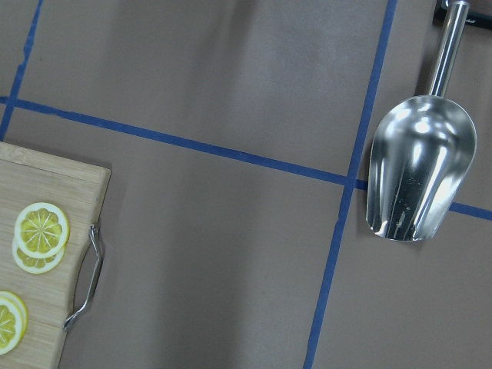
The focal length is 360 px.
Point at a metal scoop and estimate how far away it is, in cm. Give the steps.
Pixel: (415, 174)
Opposite edges: (397, 105), (476, 146)
Apparent span = √((476 − 397)² + (146 − 105)²) = 89 px
Real span ≈ 8.3 cm
Depth = focal length × real span ÷ apparent span = 360 × 8.3 ÷ 89 = 33.6 cm
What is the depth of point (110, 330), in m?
0.385
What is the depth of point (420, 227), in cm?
35.0
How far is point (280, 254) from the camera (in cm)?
38.2
